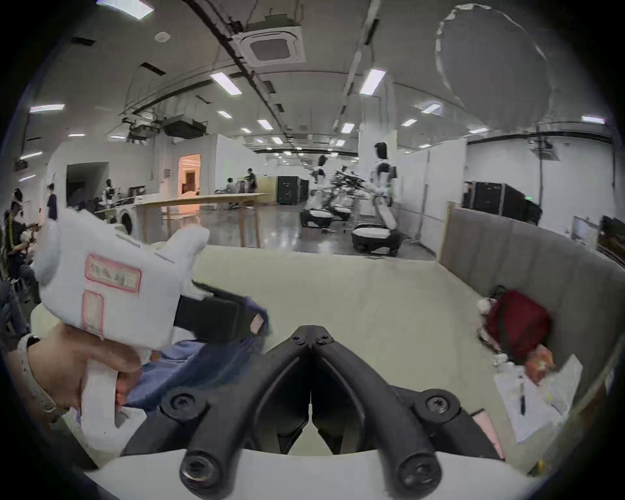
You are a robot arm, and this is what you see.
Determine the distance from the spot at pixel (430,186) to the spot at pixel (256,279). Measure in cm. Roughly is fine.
312
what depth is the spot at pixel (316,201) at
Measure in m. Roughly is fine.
3.83
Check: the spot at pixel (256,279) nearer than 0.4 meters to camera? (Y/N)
N.
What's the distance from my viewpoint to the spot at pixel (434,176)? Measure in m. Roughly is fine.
2.43
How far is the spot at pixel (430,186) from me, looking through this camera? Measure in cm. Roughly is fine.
257
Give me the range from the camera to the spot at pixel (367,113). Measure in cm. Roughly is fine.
471
